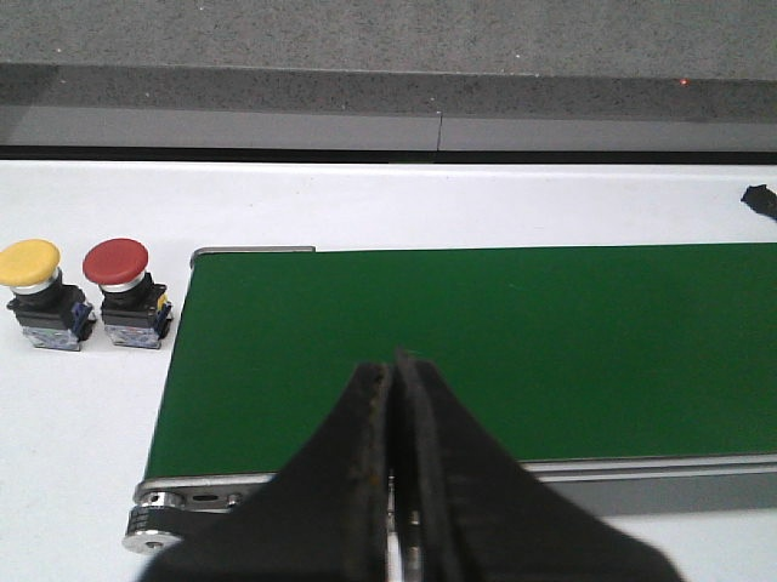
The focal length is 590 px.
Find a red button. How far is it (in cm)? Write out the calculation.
Pixel: (114, 261)
Edge pixels: (84, 261), (147, 261)
Apparent size = 147 - 84 = 63 px
Actual size ~ 3.8 cm
Distance from the camera = focal length * actual size / apparent size = 590 * 3.8 / 63 = 35.6 cm
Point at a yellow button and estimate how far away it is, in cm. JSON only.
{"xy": [28, 261], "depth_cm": 37.0}
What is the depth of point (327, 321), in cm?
35.2
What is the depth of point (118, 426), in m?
0.376
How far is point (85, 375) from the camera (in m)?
0.401
